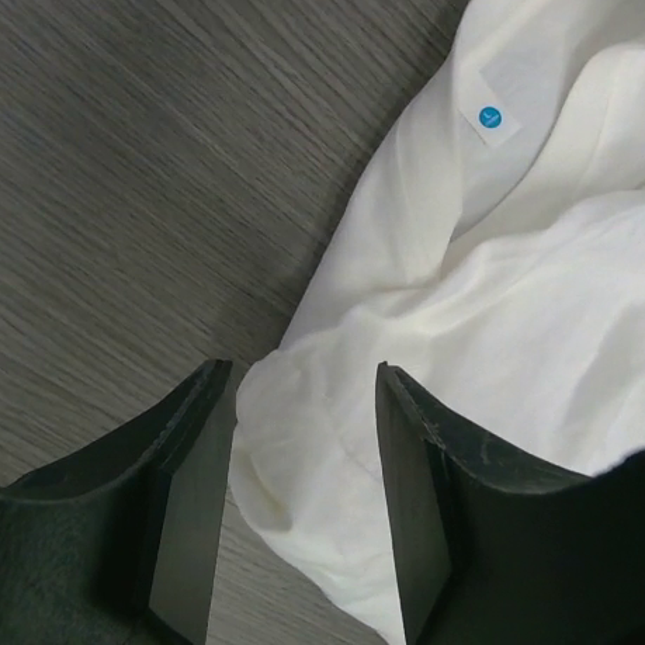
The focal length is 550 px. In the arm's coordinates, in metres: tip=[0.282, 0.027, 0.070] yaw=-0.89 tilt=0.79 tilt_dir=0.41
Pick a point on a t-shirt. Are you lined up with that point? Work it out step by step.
T-shirt: pixel (547, 245)
Spot straight below the gripper: (271, 348)
Error right in the picture ~ 0.102 m
Error up in the picture ~ 0.036 m
Picture right, in the arm's axes = (cos(yaw), sin(yaw)) = (cos(-0.89), sin(-0.89)) = (0.629, -0.777)
Picture up, in the arm's axes = (-sin(yaw), cos(yaw)) = (0.777, 0.629)
Move = error right * picture right + error up * picture up = 0.102 * (0.629, -0.777) + 0.036 * (0.777, 0.629) = (0.092, -0.057) m
Target = tip + move = (0.282, 0.027) + (0.092, -0.057) = (0.374, -0.030) m
Distance to move = sqrt(0.092**2 + (-0.057)**2) = 0.108 m
Lined up (within 0.02 m)? 0.108 >= 0.02, so no
